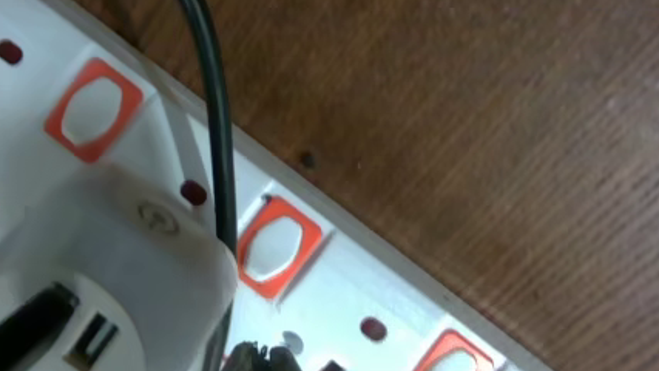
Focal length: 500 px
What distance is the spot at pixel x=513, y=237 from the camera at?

14.5cm

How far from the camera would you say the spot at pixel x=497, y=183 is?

14.1cm

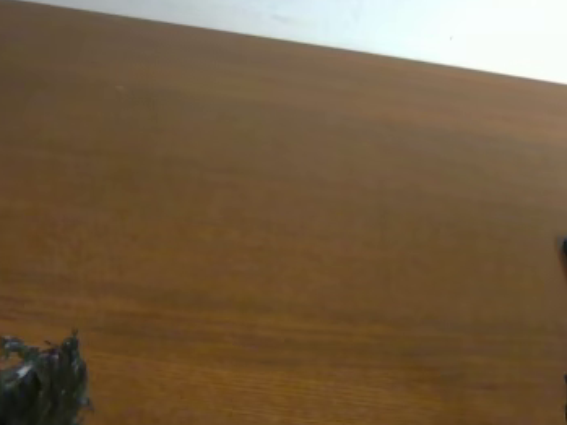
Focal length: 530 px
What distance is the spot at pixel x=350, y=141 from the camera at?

45.3cm

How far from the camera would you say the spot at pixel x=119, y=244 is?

33.9cm

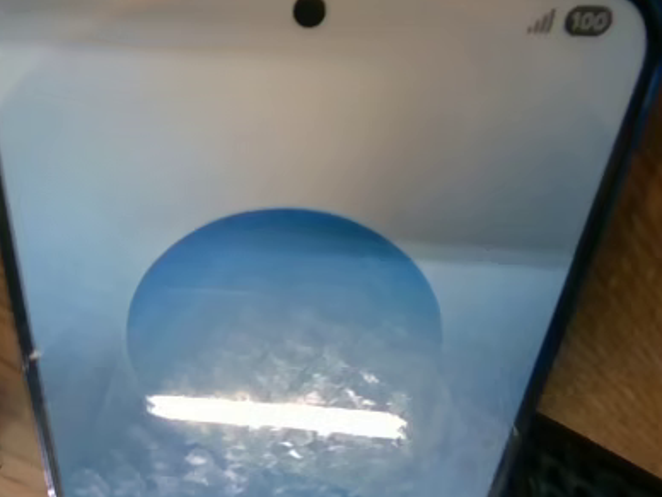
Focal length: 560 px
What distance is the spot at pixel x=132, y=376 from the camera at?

8.4cm

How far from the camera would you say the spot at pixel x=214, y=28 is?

6.2cm

